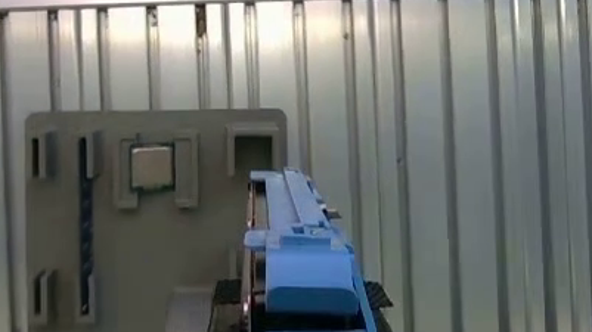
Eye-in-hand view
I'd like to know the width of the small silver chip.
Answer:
Maybe 3.2 cm.
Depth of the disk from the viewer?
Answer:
I'd estimate 11.6 cm.
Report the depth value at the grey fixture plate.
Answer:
Maybe 46.6 cm.
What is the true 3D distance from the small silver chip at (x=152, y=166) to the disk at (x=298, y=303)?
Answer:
It comes to 35.1 cm.
